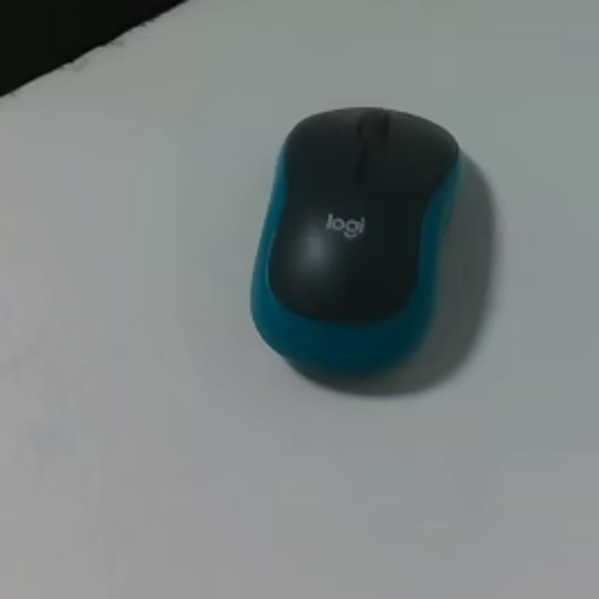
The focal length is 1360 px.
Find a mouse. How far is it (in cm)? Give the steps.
Location: (365, 175)
Edges: (265, 224), (438, 258)
Size in pixels = √((438 − 265)² + (258 − 224)²) = 176 px
Actual size ≈ 5.2 cm
Distance from the camera = focal length × actual size ÷ size in pixels = 1360 × 5.2 ÷ 176 = 40.2 cm
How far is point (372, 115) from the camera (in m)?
0.433
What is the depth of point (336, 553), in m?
0.370
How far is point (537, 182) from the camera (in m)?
0.449
